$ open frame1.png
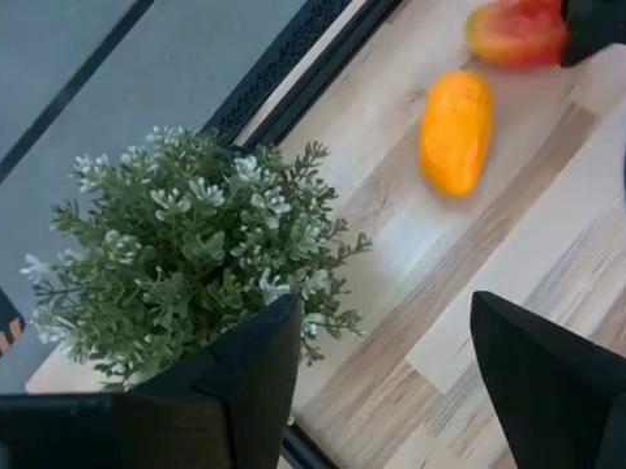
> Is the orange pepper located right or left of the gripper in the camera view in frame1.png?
Right.
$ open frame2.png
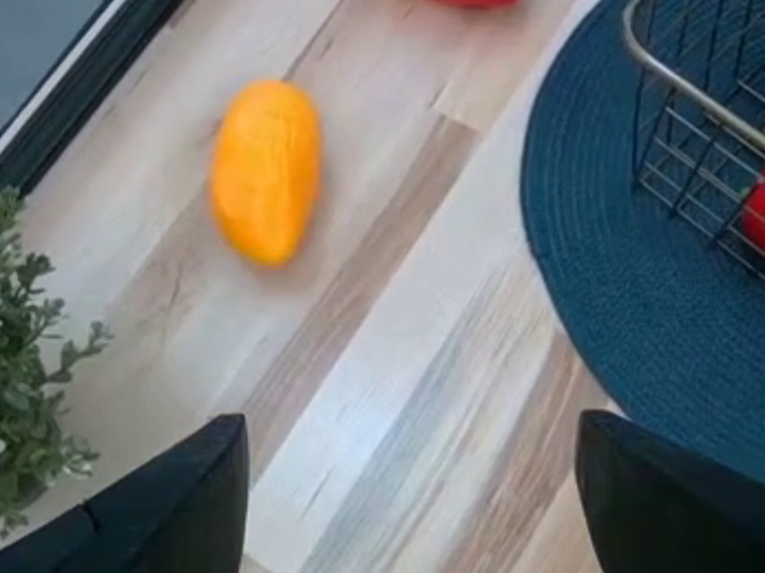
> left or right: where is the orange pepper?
Left.
